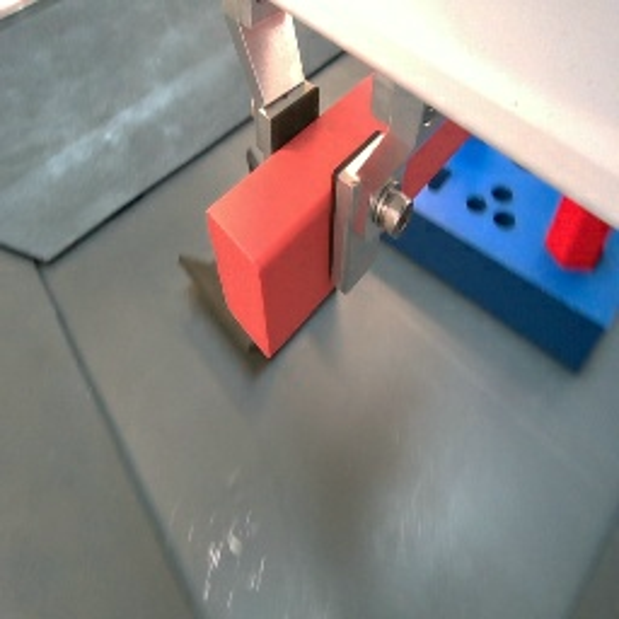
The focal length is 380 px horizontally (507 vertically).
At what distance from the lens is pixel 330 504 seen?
0.283 m

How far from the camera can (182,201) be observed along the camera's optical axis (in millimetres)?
482

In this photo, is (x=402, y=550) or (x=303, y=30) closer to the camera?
(x=402, y=550)

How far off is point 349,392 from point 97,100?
422 mm

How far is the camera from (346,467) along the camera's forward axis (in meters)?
0.295

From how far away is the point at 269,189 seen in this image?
11.7 cm

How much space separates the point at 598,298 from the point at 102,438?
0.402 metres

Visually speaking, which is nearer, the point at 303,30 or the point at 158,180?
the point at 158,180

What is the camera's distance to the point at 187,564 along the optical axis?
0.275 meters

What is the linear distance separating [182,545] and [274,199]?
244mm

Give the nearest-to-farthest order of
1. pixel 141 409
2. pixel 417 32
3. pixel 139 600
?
1. pixel 417 32
2. pixel 139 600
3. pixel 141 409

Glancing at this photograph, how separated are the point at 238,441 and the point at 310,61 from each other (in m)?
0.471

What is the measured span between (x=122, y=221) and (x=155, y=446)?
0.831ft

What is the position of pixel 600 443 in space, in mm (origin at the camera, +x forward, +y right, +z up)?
(280, 223, -75)

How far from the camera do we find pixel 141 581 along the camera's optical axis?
0.249 metres

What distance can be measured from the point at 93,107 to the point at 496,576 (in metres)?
0.559

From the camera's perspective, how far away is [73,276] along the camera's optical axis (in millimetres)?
439

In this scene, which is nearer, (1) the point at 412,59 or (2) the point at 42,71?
(1) the point at 412,59

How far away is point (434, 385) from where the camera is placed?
12.55 inches

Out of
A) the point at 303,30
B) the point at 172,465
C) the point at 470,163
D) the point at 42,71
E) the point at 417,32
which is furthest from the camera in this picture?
the point at 303,30

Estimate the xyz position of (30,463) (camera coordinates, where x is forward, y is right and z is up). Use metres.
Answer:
(0.270, -0.197, -0.083)

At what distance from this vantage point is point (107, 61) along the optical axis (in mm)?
483

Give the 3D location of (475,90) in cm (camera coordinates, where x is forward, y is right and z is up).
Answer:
(6.2, 2.9, 2.7)
